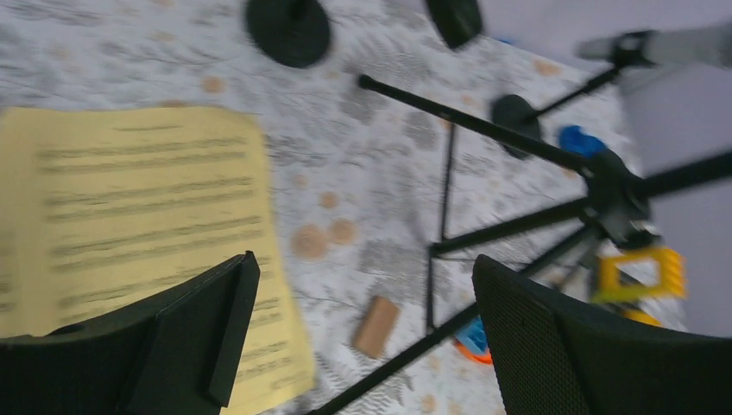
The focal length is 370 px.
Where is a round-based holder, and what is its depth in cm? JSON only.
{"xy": [288, 25], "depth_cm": 43.8}
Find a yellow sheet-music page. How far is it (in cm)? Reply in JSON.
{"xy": [143, 192], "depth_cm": 33.6}
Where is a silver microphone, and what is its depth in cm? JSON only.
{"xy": [700, 45], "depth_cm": 36.3}
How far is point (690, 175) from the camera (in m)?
0.221
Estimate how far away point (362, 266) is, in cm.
41.7
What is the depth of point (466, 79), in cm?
58.9
